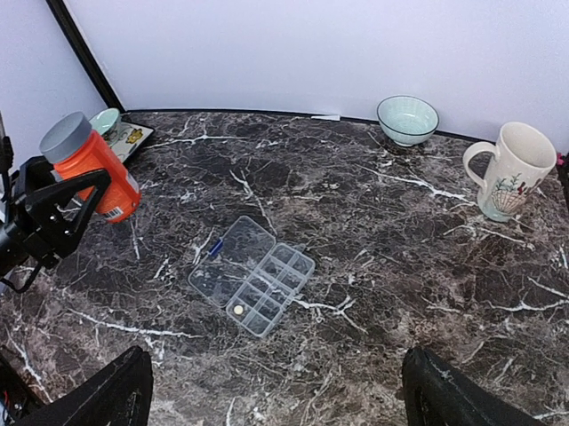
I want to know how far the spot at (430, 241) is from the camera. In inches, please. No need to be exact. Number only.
16
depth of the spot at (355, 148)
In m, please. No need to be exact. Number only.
0.53
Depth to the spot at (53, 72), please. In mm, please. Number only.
588
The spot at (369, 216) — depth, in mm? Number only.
451
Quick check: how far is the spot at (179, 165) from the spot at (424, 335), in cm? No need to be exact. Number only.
53
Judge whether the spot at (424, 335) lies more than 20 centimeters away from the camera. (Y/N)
Y
